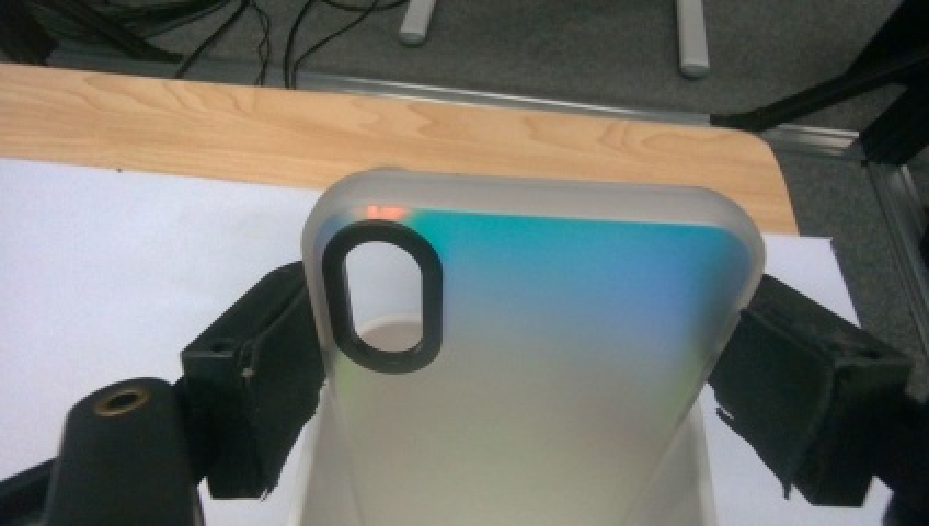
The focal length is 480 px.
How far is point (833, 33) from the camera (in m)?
1.356
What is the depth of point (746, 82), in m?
1.257
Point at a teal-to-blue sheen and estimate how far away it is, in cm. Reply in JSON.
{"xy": [581, 261], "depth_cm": 6.9}
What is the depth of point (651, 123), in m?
0.329
